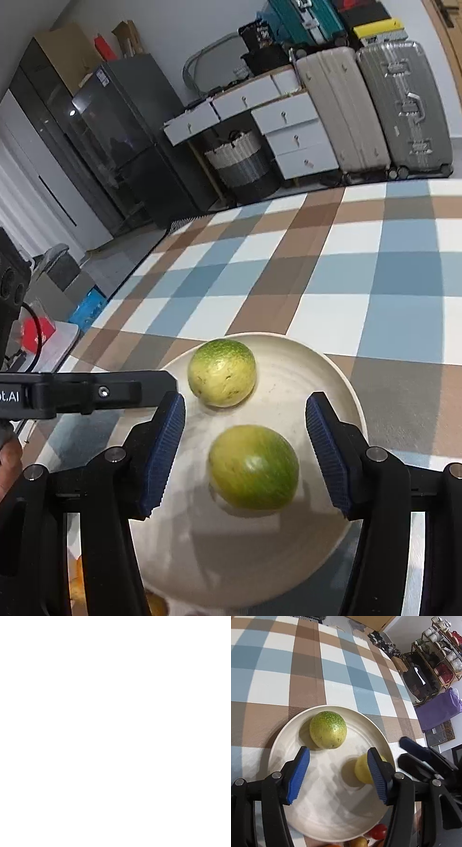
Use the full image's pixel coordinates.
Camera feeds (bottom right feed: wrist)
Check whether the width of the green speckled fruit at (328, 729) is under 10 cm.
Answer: yes
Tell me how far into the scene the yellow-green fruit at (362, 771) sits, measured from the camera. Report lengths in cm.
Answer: 16.4
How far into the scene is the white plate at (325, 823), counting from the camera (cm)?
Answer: 13.4
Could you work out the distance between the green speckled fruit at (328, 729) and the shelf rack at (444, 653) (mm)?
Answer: 1504
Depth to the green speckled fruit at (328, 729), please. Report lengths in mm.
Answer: 151
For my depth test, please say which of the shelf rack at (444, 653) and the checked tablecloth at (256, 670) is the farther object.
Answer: shelf rack
